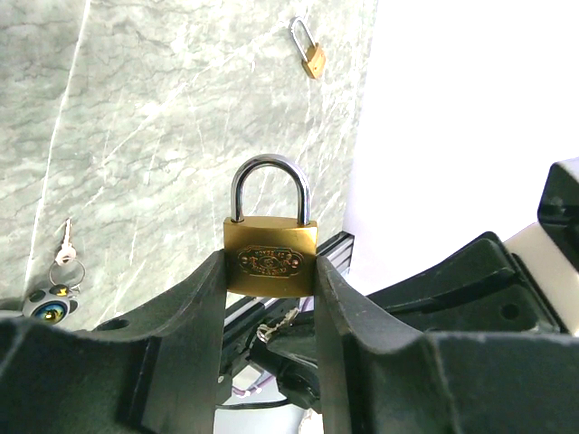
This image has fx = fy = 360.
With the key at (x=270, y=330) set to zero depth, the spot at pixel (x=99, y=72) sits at 5.3 cm.
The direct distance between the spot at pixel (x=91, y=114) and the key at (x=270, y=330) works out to 18.8 cm.
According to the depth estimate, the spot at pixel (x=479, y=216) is 55.7 cm from the camera.
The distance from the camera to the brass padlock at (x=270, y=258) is 13.8 cm.
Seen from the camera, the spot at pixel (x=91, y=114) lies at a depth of 23.9 cm.
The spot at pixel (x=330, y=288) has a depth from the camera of 10.2 cm.
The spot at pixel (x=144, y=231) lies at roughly 30.4 cm from the camera.
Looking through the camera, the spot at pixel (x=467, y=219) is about 56.9 cm away.
